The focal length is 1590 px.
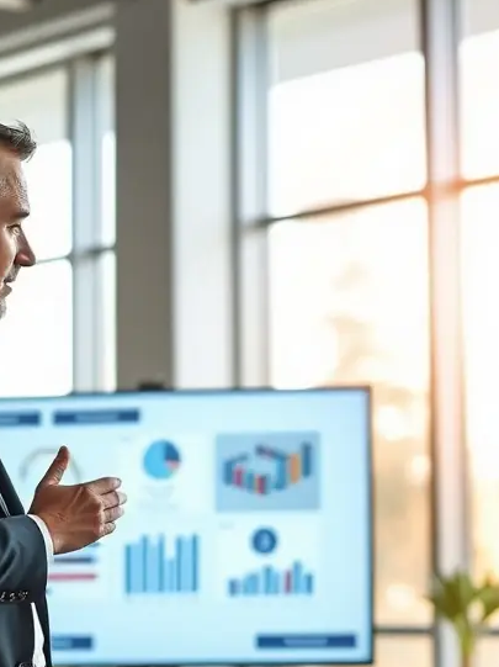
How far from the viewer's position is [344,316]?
6831mm

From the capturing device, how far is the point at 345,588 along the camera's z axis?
4627mm

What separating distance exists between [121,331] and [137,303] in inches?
6.5

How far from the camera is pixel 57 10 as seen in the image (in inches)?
300

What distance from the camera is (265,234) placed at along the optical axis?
7210 millimetres

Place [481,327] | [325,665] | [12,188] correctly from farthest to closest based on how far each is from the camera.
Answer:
[481,327] → [325,665] → [12,188]

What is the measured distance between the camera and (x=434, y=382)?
640cm

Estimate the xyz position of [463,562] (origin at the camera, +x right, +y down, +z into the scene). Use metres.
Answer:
(0.86, 0.91, 6.31)

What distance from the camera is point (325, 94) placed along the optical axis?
6989mm

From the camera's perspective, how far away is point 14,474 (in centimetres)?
486

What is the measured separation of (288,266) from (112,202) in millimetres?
1089

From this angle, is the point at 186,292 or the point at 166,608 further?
the point at 186,292

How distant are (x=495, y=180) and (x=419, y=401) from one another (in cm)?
95

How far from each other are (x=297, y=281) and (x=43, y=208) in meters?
1.69

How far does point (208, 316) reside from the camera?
7043 millimetres

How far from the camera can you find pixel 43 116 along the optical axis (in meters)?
8.20

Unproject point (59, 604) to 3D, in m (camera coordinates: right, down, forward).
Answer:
(-0.57, 0.81, 4.73)

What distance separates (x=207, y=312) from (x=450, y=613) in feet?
7.06

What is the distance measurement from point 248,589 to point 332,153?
109 inches

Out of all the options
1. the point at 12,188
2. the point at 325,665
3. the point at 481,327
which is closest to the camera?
the point at 12,188

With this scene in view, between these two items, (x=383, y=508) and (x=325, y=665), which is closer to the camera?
(x=325, y=665)

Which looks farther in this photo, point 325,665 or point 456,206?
point 456,206

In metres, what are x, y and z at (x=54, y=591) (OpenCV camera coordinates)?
(-0.58, 0.77, 4.73)
